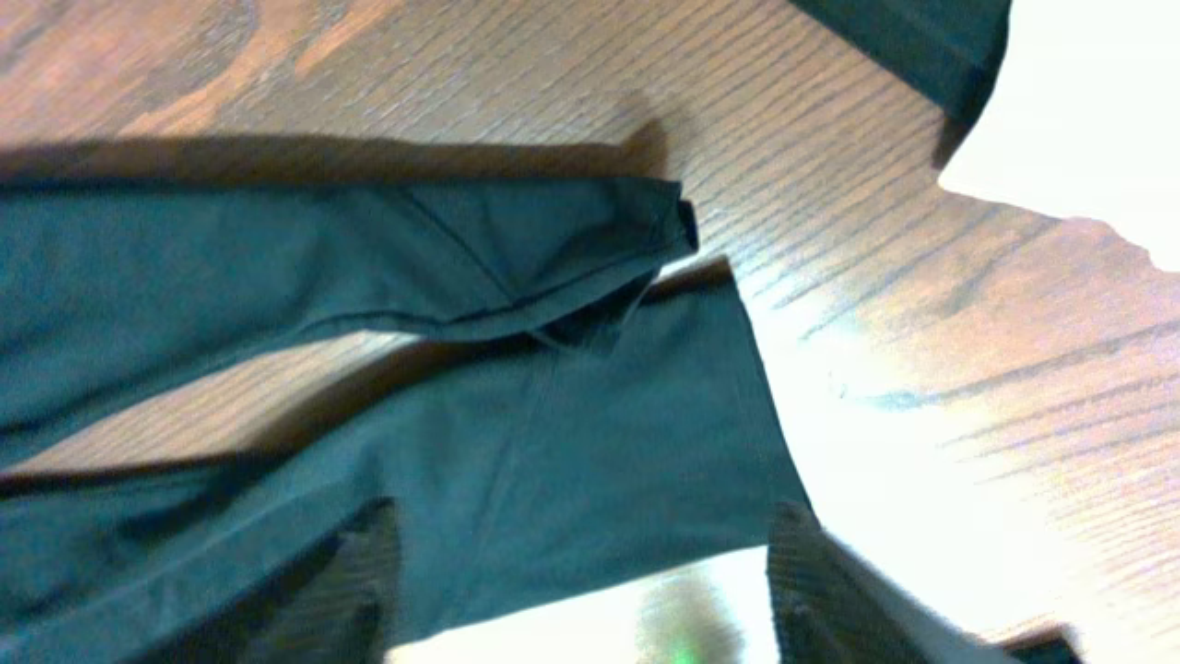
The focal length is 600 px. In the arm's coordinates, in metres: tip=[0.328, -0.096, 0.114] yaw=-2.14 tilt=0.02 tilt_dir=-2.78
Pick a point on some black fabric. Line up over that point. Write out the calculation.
Black fabric: at (935, 39)
Where the gripper would land: (581, 300)
Error right in the image ≈ 0.100 m
Error up in the image ≈ 0.075 m
Image right, in the arm's axes = (cos(yaw), sin(yaw)) = (cos(-2.14), sin(-2.14)) = (-0.539, -0.842)
Image up, in the arm's axes = (-sin(yaw), cos(yaw)) = (0.842, -0.539)
Move = error right · image right + error up · image up = 0.100 · (-0.539, -0.842) + 0.075 · (0.842, -0.539) = (0.009, -0.125) m
New position = tip + move = (0.328, -0.096) + (0.009, -0.125) = (0.337, -0.221) m
Length of the move = √(0.009² + (-0.125)²) = 0.125 m
Lined up to begin with (within 0.02 m)? 0.125 ≥ 0.02, so no
